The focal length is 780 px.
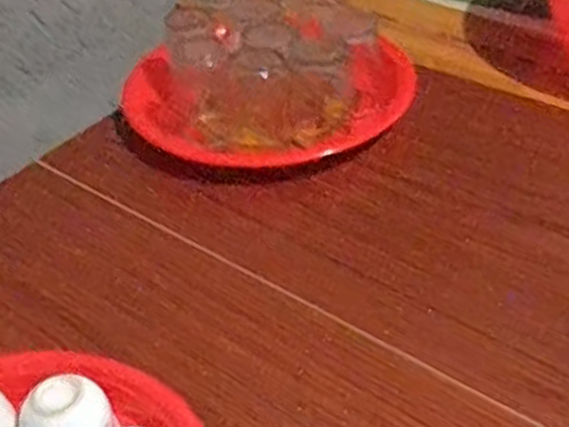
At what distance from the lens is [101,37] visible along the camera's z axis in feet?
3.06

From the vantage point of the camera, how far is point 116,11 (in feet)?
3.07

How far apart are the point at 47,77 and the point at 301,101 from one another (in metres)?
0.36

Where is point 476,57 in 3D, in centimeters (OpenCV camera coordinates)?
(21.1, -17.1, 86.1)

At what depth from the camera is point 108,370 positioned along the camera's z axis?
48.0 cm

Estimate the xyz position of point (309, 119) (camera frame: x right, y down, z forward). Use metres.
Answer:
(0.022, -0.082, 0.685)

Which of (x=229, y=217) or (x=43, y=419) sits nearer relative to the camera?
(x=43, y=419)

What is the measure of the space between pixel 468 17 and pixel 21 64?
0.51 m

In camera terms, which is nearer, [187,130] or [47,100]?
[187,130]

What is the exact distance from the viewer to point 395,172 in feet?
2.10

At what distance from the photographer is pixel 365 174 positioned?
638 mm

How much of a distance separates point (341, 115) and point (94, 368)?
0.33 meters

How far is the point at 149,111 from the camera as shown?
706 mm

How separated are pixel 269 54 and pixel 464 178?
0.19 m

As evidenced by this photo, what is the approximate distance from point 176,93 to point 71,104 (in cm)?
24.9

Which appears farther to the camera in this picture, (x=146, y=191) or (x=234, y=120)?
(x=234, y=120)

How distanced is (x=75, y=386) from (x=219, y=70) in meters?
0.32

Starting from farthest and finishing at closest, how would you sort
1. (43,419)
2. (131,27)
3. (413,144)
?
(131,27) → (413,144) → (43,419)

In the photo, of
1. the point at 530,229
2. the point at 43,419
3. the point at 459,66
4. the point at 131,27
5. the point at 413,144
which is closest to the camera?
the point at 43,419

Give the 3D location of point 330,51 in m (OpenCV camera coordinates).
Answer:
(0.038, -0.134, 0.645)

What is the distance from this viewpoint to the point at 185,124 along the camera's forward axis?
2.288ft

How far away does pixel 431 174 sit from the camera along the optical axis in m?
0.64

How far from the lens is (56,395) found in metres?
0.43
